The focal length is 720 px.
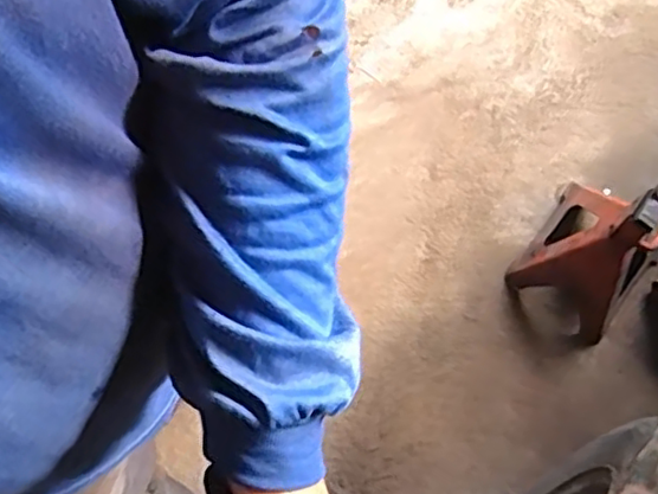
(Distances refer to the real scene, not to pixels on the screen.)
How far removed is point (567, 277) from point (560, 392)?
22.6 centimetres

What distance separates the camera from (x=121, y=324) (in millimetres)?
369

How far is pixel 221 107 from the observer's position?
0.324m

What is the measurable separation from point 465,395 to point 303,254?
115.4 cm

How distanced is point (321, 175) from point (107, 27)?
4.57 inches

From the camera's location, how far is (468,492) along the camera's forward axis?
135.9 cm

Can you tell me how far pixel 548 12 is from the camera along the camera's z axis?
165.8 cm

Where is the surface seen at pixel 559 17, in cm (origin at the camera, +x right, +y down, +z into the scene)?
(53.3, -53.2, 164.7)

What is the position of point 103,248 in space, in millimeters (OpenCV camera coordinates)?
(-101, 0, 331)

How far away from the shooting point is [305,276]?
1.158ft

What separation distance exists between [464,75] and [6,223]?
4.806ft

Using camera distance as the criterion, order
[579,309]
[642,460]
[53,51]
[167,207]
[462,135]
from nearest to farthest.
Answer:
[53,51] → [167,207] → [642,460] → [579,309] → [462,135]

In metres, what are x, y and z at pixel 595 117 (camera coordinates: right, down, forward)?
(0.594, -0.287, 1.583)

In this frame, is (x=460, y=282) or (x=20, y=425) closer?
(x=20, y=425)

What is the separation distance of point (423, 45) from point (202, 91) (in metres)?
1.409

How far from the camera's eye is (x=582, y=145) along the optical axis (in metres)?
1.548

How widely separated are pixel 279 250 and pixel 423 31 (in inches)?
55.90

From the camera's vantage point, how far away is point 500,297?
57.71 inches

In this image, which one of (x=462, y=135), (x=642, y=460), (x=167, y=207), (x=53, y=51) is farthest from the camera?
(x=462, y=135)

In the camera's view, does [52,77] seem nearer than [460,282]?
Yes

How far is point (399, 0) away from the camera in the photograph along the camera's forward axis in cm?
167.0

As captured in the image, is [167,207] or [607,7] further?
[607,7]

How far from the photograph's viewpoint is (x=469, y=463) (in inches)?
54.58
